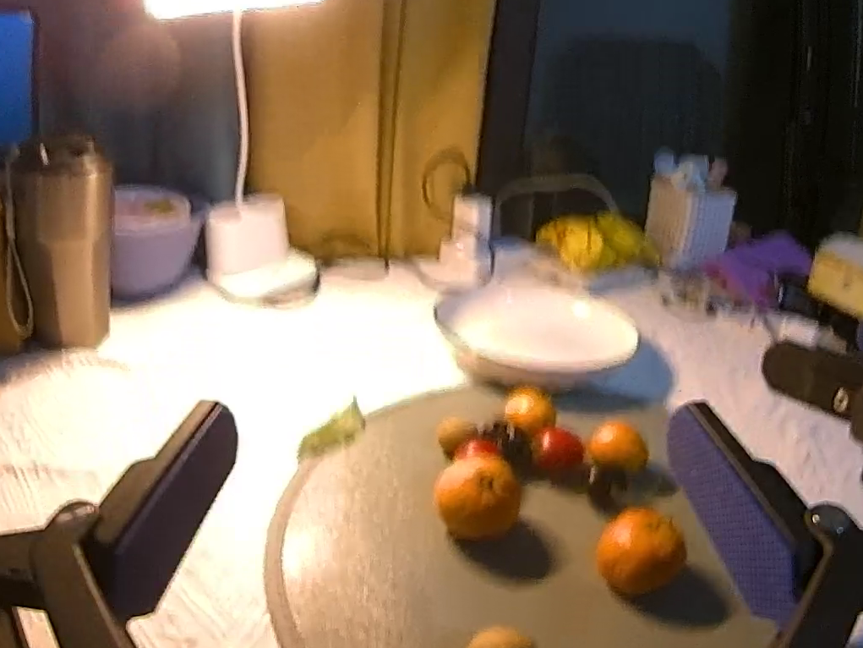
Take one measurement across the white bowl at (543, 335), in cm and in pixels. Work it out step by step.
Real size: about 17.0 cm
Edge pixels: (440, 328), (637, 344)
Size in pixels = sqrt((637 - 440)^2 + (344 - 328)^2) = 198 px
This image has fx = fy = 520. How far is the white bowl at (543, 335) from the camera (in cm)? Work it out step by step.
Distance = focal length * real size / size in pixels = 520 * 17.0 / 198 = 44.6 cm
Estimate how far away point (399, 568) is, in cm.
21.7
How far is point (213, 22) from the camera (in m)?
0.435
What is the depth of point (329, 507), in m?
0.250
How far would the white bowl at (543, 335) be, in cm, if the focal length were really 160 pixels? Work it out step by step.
Distance = focal length * real size / size in pixels = 160 * 17.0 / 198 = 13.7 cm
